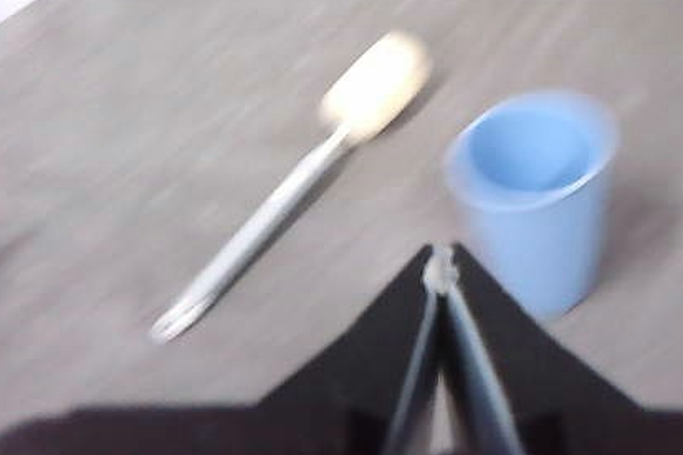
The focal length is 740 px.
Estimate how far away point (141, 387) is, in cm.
44.7
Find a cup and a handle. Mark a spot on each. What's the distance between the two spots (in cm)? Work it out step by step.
Cup: at (526, 171), depth ~ 44.0 cm
Handle: at (243, 245), depth ~ 51.0 cm
Offset across the image ~ 19.4 cm
Depth offset = 51.0 - 44.0 = 7.0 cm
Straight-line distance = sqrt(offset across the image**2 + depth offset**2) = sqrt(19.4**2 + 7.0**2) = 20.6 cm
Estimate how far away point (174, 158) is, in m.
0.619
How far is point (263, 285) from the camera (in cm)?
49.5
